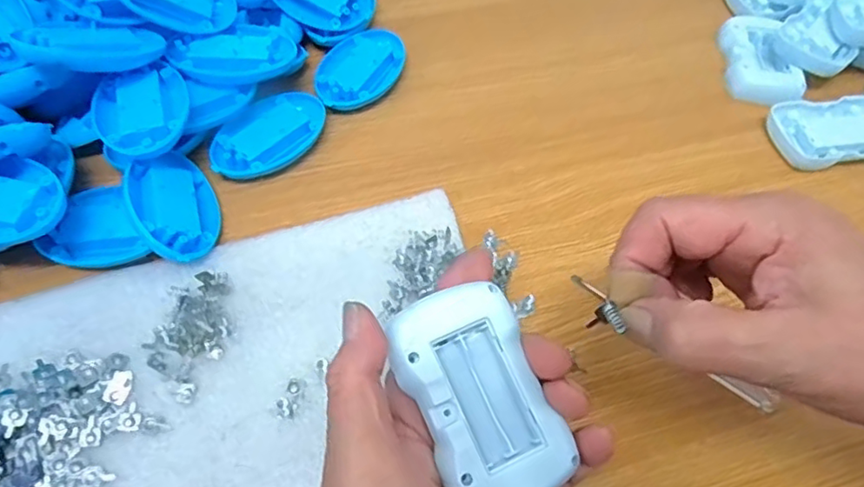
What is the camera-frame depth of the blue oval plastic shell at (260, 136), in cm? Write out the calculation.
Edge pixels: (216, 172), (321, 102)
Physical size across the line of sight ≈ 8.5 cm
Size in the image = √((321 − 216)² + (172 − 102)²) = 126 px
Focal length ≈ 600 px
Distance from the camera = focal length × physical size ÷ size in the image = 600 × 8.5 ÷ 126 = 40.5 cm
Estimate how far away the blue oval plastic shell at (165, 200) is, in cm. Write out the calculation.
Edge pixels: (149, 159), (199, 259)
Physical size across the line of sight ≈ 6.6 cm
Size in the image = √((199 − 149)² + (259 − 159)²) = 112 px
Distance from the camera = focal length × physical size ÷ size in the image = 600 × 6.6 ÷ 112 = 35.4 cm
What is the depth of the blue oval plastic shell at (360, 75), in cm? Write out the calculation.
Edge pixels: (317, 95), (404, 44)
Physical size across the line of sight ≈ 7.5 cm
Size in the image = √((404 − 317)² + (95 − 44)²) = 101 px
Distance from the camera = focal length × physical size ÷ size in the image = 600 × 7.5 ÷ 101 = 44.6 cm
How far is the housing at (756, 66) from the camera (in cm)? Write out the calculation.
Edge pixels: (761, 17), (761, 105)
Physical size across the line of sight ≈ 6.8 cm
Size in the image = 105 − 17 = 88 px
Distance from the camera = focal length × physical size ÷ size in the image = 600 × 6.8 ÷ 88 = 46.4 cm
